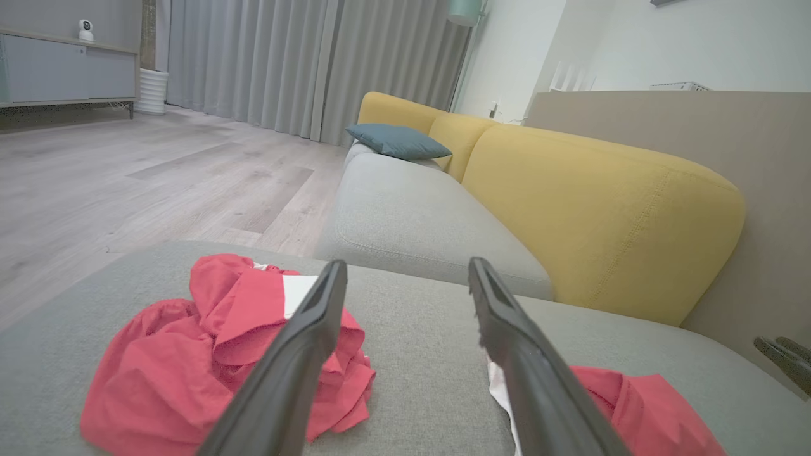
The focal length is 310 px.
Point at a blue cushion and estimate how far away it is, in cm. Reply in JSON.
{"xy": [398, 140], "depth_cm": 169.8}
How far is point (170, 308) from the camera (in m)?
0.262
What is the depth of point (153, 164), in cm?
159.5
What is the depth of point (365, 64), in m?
3.324
